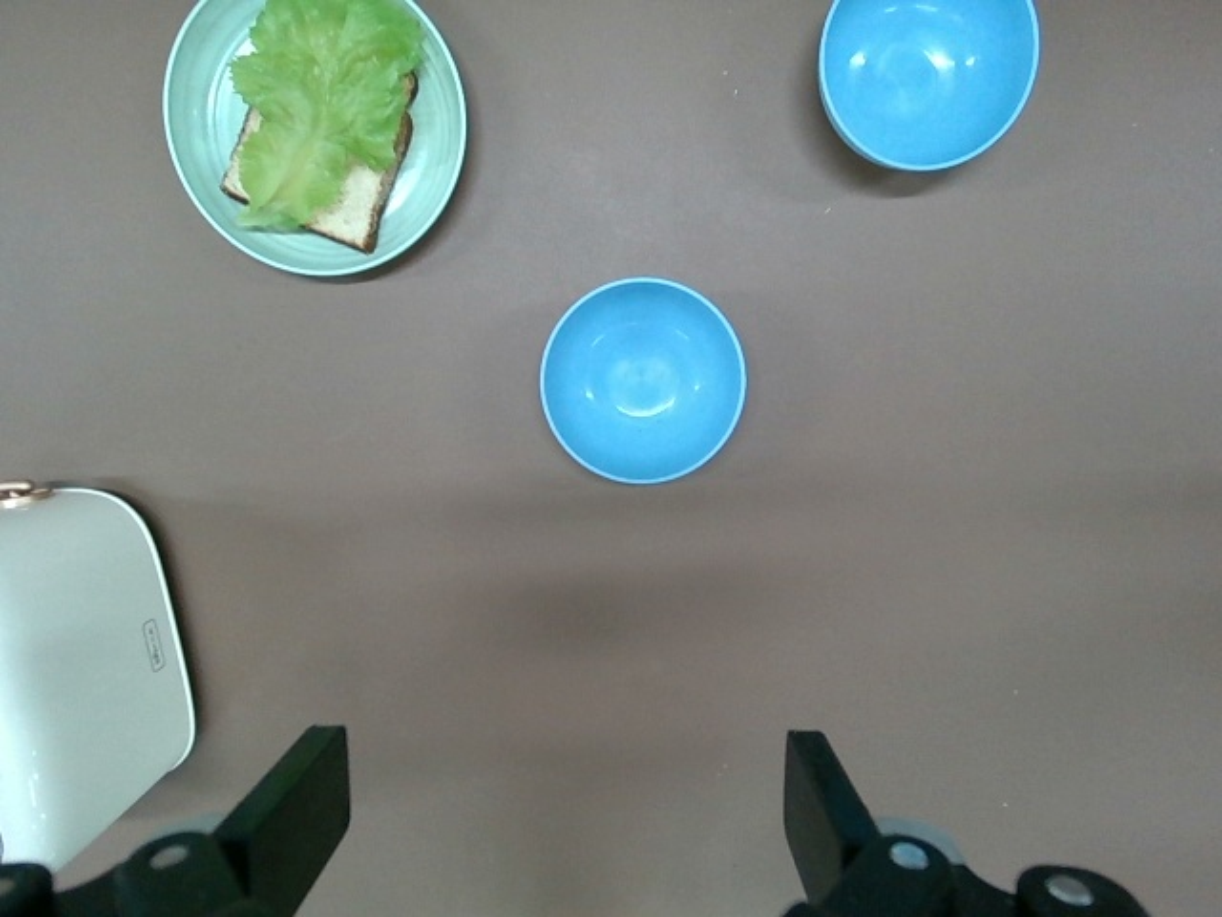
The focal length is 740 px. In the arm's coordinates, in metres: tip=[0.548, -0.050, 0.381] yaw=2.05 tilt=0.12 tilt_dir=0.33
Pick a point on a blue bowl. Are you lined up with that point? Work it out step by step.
Blue bowl: pixel (642, 373)
Going straight down, the gripper lands at: (610, 450)
Offset right in the image ≈ 0.024 m
Offset up in the image ≈ 0.052 m
Image right, in the arm's axes = (cos(yaw), sin(yaw)) = (cos(2.05), sin(2.05)) = (-0.461, 0.887)
Image up, in the arm's axes = (-sin(yaw), cos(yaw)) = (-0.887, -0.461)
Move = offset right · image right + offset up · image up = 0.024 · (-0.461, 0.887) + 0.052 · (-0.887, -0.461) = (-0.057, -0.003) m
New position = tip + move = (0.548, -0.050) + (-0.057, -0.003) = (0.491, -0.053) m
Distance to move = √((-0.057)² + (-0.003)²) = 0.057 m
Lined up (within 0.02 m)? 0.057 ≥ 0.02, so no
